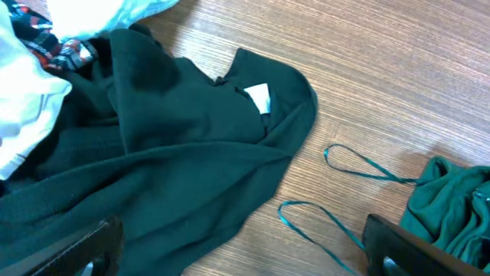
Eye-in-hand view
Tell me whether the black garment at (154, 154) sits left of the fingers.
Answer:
yes
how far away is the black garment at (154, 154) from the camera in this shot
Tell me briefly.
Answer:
Depth: 17.0 cm.
